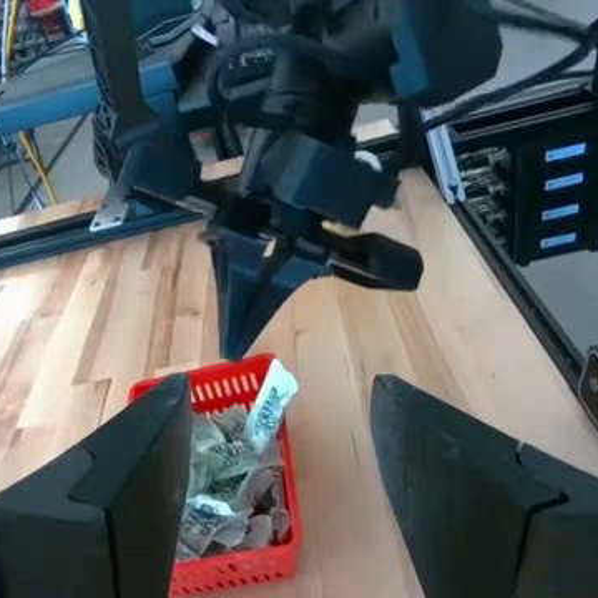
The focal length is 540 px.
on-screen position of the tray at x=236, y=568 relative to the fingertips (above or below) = Below.
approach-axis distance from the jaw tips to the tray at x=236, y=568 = 12.5 cm.
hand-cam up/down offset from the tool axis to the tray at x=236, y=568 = Down: 17.5 cm.
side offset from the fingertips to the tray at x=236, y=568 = Left: 0.9 cm.
